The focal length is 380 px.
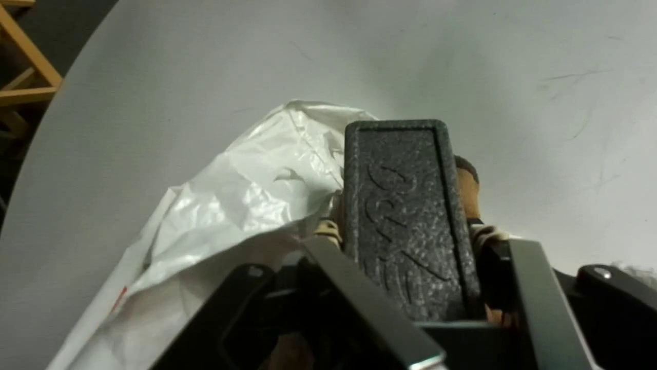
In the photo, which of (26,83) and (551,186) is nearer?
(551,186)

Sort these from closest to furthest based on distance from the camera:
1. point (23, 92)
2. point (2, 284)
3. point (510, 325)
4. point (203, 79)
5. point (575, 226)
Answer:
1. point (510, 325)
2. point (575, 226)
3. point (203, 79)
4. point (2, 284)
5. point (23, 92)

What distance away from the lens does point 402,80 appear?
10.94 inches

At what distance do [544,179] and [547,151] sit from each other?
18mm

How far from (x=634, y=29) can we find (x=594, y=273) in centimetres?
20.9

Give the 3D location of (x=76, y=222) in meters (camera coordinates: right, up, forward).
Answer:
(-0.235, -0.033, 0.350)

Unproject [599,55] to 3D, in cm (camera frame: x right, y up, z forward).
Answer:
(17.4, 8.5, 24.4)

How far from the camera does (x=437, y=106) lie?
27.0 cm

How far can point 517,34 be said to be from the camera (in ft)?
0.849

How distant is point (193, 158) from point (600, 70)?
305 mm

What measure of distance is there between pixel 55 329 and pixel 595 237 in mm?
447

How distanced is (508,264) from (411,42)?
0.658 feet

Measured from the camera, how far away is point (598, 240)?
23.7 cm

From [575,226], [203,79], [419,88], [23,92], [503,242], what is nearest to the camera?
[503,242]

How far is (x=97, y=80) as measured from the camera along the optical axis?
1.158 feet

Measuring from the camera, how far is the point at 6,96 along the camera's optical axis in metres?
1.266

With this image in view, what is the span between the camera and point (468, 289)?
12.6cm

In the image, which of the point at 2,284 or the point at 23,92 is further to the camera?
the point at 23,92

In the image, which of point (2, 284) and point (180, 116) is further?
point (2, 284)

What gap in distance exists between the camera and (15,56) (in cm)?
148.6

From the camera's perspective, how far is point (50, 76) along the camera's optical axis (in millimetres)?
1425

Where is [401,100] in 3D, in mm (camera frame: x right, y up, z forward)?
(52, 63, 277)

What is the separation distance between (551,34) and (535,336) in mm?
242
